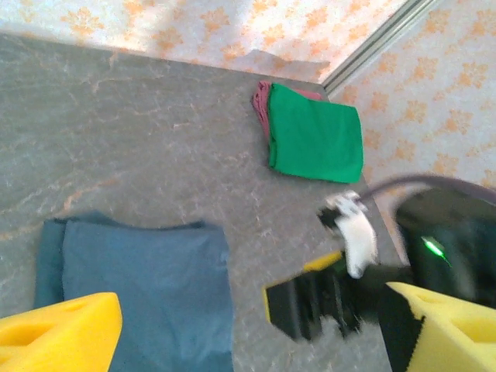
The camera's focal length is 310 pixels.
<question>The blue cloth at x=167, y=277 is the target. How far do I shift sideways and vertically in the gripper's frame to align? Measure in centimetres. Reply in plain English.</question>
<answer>In gripper coordinates, pointing the fingers straight at the blue cloth at x=167, y=277 calls for a shift of 10.3 centimetres left and 20.3 centimetres down.</answer>
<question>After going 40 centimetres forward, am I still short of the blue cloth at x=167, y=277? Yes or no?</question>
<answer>no</answer>
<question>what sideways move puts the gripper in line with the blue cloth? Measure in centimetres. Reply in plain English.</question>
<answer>The side-to-side move that centers the gripper on the blue cloth is 10.3 centimetres left.</answer>
